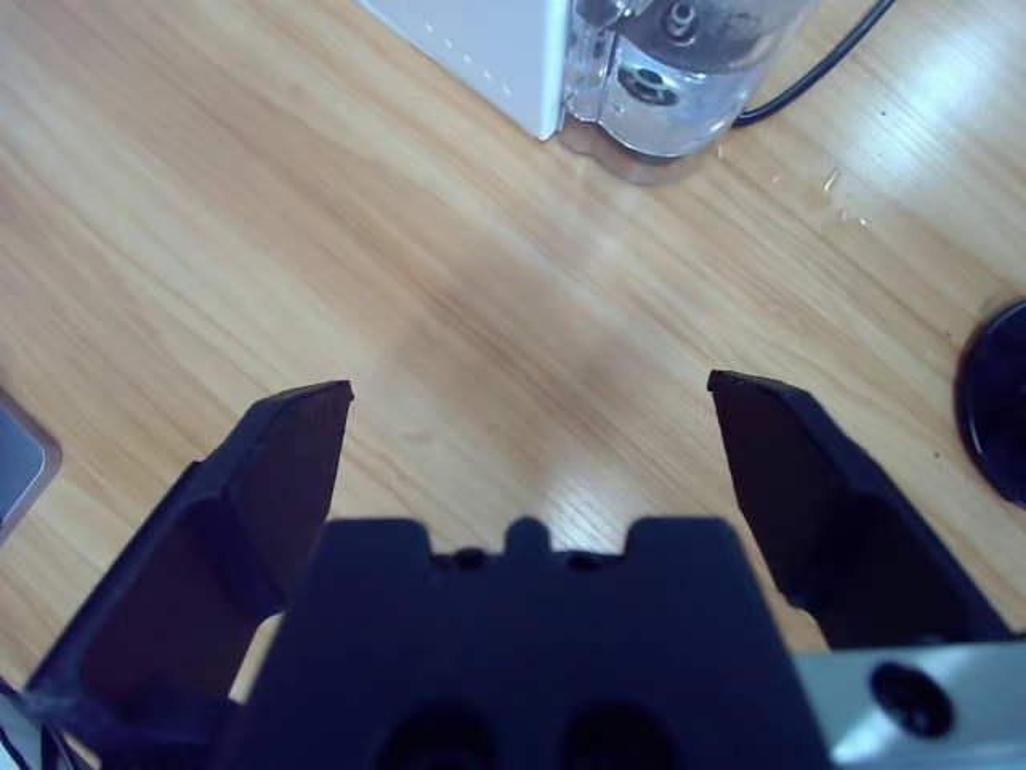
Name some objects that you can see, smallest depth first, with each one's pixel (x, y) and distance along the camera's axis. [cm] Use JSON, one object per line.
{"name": "clear plastic container", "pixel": [664, 79], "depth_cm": 17.2}
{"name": "gray smartphone", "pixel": [29, 457], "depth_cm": 22.0}
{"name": "black round lid", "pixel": [991, 376], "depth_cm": 22.6}
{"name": "black cable", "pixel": [749, 117], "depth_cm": 23.6}

